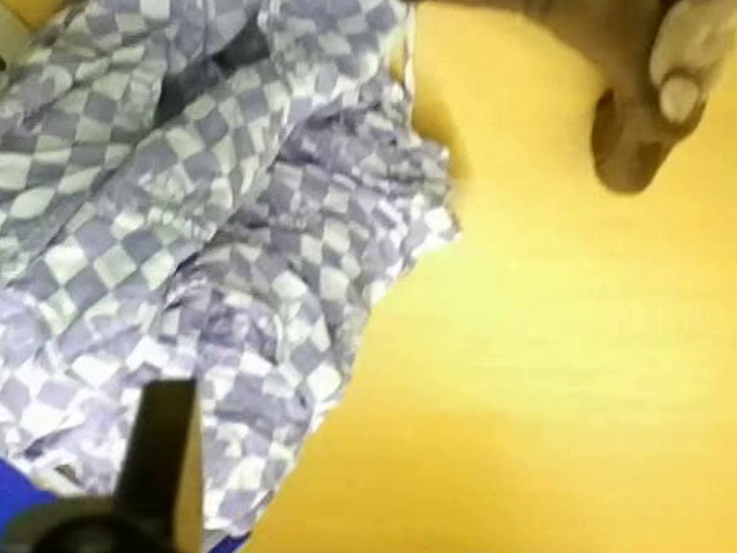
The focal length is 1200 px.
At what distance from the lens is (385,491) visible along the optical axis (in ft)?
2.681

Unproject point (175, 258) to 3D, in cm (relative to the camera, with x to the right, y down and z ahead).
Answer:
(-8.2, -0.8, 50.2)

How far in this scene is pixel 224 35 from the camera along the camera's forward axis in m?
0.599

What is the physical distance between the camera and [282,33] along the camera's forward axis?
582 mm

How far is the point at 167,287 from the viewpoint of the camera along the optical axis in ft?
1.668

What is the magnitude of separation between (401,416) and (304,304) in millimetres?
259

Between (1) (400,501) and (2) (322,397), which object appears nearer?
(2) (322,397)

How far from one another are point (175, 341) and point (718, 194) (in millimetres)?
331

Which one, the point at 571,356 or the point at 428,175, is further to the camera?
the point at 571,356

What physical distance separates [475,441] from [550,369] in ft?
0.247

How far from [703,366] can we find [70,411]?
1.324 feet

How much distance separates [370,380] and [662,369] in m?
0.181

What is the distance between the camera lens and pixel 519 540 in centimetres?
83.1

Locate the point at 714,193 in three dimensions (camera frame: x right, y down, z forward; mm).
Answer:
(192, -46, 675)

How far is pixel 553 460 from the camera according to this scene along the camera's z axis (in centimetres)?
79.1

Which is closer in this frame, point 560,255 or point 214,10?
point 214,10

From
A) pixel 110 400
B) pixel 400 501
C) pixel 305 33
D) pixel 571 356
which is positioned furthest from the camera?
pixel 400 501

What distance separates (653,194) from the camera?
678 millimetres

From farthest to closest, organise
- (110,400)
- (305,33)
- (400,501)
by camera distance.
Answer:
(400,501)
(305,33)
(110,400)

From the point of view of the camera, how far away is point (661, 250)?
0.698 m

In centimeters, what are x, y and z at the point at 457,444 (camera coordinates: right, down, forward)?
(5.8, 11.1, 78.9)

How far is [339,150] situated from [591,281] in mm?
193

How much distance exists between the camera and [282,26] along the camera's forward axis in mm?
585
